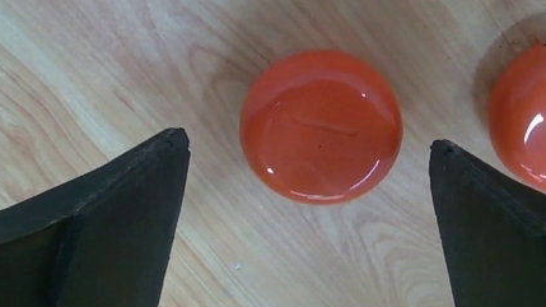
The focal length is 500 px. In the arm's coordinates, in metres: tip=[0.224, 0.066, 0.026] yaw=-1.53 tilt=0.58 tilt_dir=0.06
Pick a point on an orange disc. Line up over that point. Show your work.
Orange disc: pixel (320, 122)
Where the gripper would land: (304, 147)
Gap right in the image ≈ 0.004 m
Gap up in the image ≈ 0.010 m
Image right, in the arm's axes = (cos(yaw), sin(yaw)) = (cos(-1.53), sin(-1.53)) = (0.041, -0.999)
Image up, in the arm's axes = (-sin(yaw), cos(yaw)) = (0.999, 0.041)
Move = gap right × image right + gap up × image up = 0.004 × (0.041, -0.999) + 0.010 × (0.999, 0.041) = (0.010, -0.004) m
Target = tip + move = (0.224, 0.066) + (0.010, -0.004) = (0.234, 0.062) m
Length of the move = √(0.010² + (-0.004)²) = 0.011 m
Lined up to begin with (within 0.02 m)? 0.011 < 0.02, so yes
